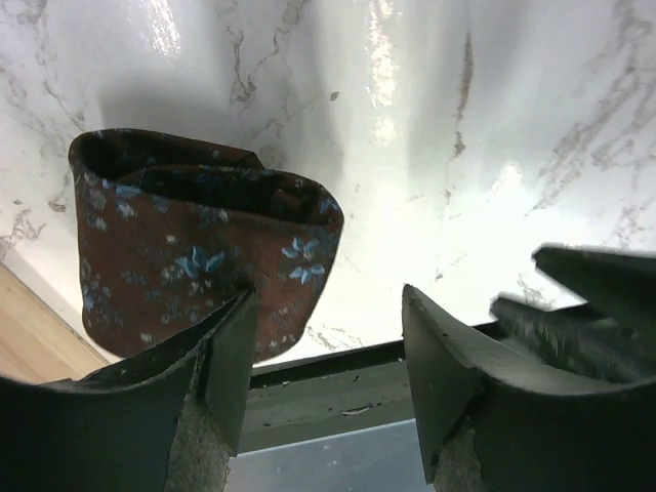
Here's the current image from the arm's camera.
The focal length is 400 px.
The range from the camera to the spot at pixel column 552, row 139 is 0.186 m.
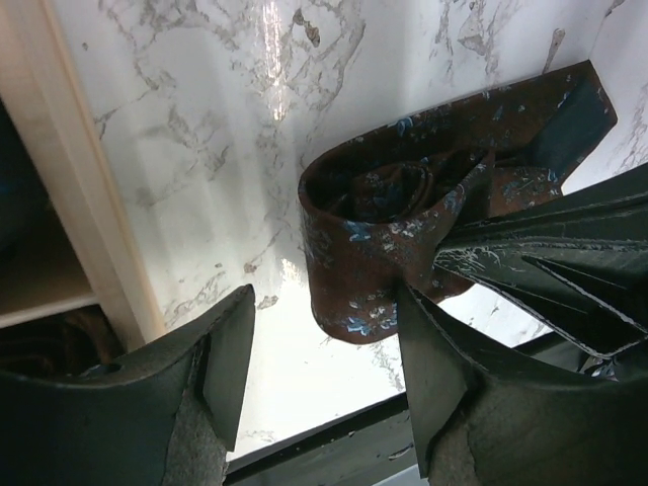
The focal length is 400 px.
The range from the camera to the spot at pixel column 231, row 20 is 0.121 m.
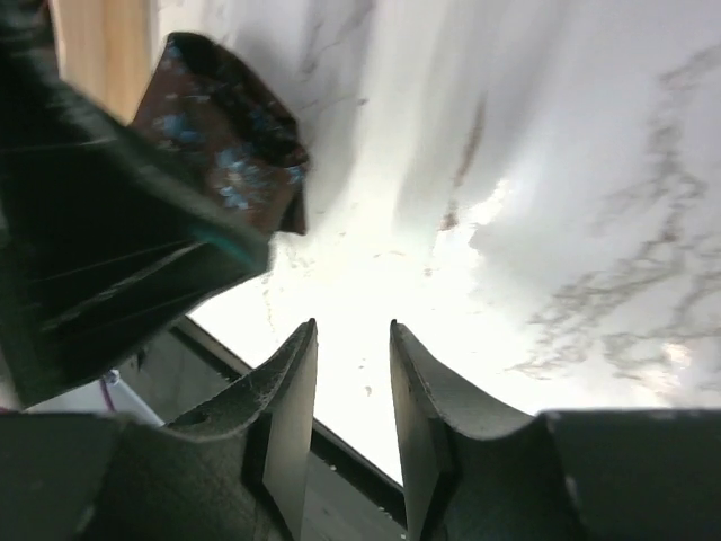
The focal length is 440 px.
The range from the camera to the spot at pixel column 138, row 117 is 0.196 m.
